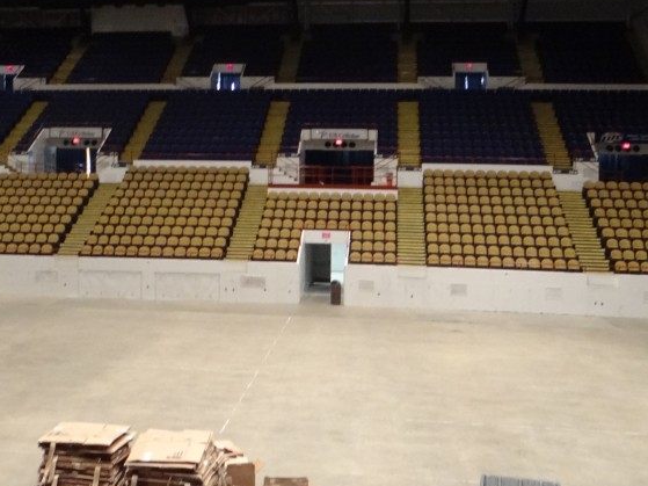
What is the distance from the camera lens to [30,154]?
27.3 meters

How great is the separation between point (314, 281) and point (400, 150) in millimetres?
5840

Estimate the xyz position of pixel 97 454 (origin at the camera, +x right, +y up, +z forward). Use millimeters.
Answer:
(-1993, -1848, 6682)

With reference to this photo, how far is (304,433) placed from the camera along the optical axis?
1060 centimetres

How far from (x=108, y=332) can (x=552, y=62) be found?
22.3 metres

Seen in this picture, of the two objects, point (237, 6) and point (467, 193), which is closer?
point (467, 193)

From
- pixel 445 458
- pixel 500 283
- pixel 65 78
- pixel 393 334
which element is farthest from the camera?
pixel 65 78

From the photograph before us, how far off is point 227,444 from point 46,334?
9.29 meters

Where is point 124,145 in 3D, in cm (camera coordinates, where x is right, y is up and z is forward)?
(-733, 357, 2706)

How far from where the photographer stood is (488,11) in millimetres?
33187

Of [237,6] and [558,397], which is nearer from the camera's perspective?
[558,397]

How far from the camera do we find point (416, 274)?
20434 millimetres

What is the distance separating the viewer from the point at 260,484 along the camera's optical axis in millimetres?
8606

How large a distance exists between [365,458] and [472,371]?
4.81 m

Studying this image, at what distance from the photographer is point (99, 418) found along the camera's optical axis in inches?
423

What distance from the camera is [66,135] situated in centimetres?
2838

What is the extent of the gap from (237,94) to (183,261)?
10993 millimetres

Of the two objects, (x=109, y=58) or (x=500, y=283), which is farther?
(x=109, y=58)

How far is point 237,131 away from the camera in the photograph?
2715 centimetres

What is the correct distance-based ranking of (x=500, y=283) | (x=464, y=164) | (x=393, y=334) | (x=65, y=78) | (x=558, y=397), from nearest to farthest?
(x=558, y=397)
(x=393, y=334)
(x=500, y=283)
(x=464, y=164)
(x=65, y=78)

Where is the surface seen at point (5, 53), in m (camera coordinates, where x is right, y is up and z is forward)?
(-14.72, 8.70, 33.05)

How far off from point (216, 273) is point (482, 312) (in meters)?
7.03

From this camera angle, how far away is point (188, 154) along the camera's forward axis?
2607 cm
